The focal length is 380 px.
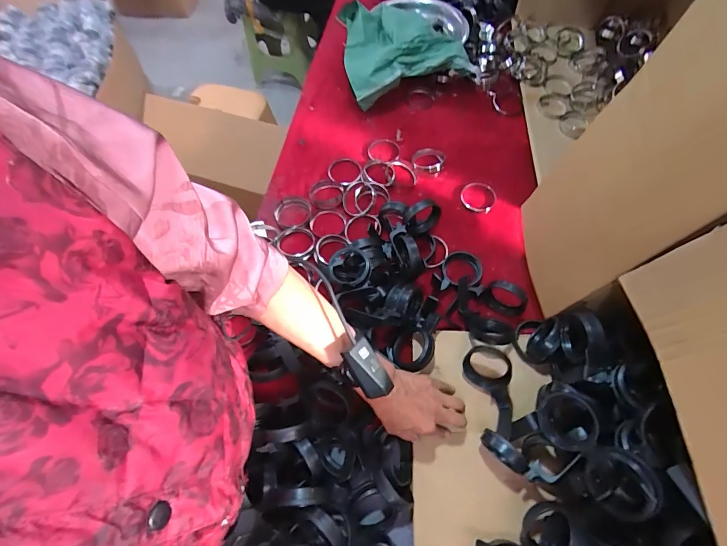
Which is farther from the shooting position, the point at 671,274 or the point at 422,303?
the point at 422,303

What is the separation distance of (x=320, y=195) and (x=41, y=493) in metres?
0.679

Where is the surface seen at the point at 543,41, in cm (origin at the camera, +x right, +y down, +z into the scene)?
(47.4, -60.8, 99.0)

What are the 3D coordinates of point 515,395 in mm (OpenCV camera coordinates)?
(227, 184, 564)

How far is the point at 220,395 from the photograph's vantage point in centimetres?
28.8

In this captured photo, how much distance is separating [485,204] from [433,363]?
1.207 feet

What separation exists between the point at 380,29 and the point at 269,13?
0.987 meters

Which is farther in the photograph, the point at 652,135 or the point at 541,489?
the point at 541,489

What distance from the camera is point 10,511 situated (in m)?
0.158

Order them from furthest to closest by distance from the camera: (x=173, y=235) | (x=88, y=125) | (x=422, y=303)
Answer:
1. (x=422, y=303)
2. (x=173, y=235)
3. (x=88, y=125)

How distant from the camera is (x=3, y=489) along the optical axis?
0.153m

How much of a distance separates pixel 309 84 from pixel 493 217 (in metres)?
0.538

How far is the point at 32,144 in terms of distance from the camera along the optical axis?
0.595ft

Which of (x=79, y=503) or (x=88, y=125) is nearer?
(x=79, y=503)

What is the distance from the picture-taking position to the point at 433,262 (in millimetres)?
717

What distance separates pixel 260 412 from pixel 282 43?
5.941ft

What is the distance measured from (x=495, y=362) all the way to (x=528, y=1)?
38.13 inches

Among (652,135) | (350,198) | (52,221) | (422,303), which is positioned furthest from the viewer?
(350,198)

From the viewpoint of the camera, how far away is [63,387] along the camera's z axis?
0.594 feet

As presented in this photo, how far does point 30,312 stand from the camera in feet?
0.541

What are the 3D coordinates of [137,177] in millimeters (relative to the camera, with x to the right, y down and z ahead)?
(-139, -58, 230)

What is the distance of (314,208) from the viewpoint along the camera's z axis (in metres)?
0.767

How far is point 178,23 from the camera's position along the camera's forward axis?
2139mm
